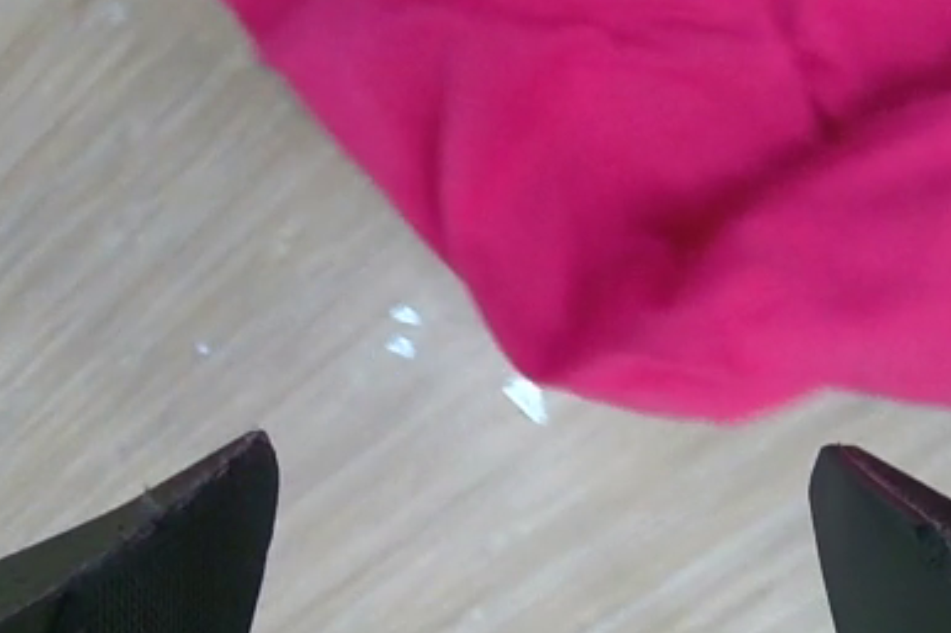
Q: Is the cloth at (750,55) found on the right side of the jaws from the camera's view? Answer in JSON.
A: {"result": true}
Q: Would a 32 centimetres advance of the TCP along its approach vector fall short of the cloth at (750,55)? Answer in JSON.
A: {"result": false}
